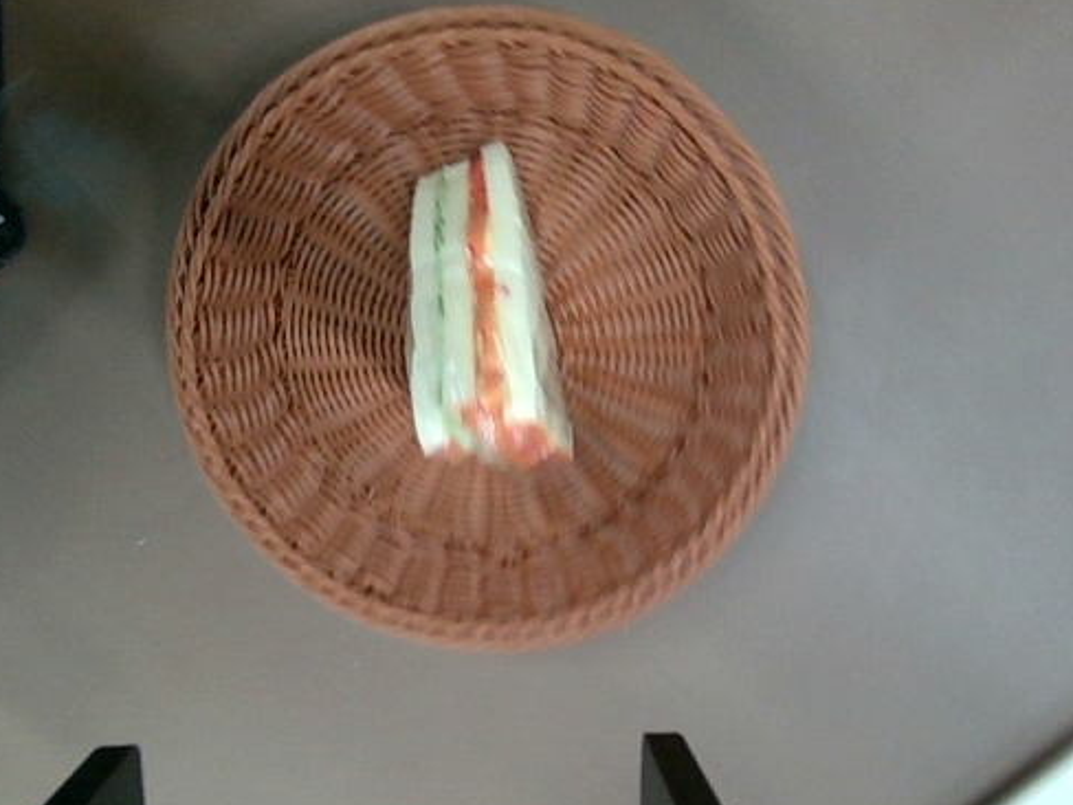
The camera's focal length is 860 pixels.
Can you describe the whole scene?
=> A round, brown woven basket sits on a plain grey surface, seen from above, with a layered sandwich lying inside it. Two dark gripper tips poke in at the bottom edge. Part of a dark object shows at the left edge, and something pale is in the bottom right corner.
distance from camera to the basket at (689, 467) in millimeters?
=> approx. 427 mm
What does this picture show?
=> A wedge-shaped sandwich lies in a round, brown woven basket on a grey surface.
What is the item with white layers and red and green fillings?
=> It is a sandwich.
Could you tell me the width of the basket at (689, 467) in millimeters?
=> approx. 293 mm
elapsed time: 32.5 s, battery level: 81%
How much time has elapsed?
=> 32.5 s
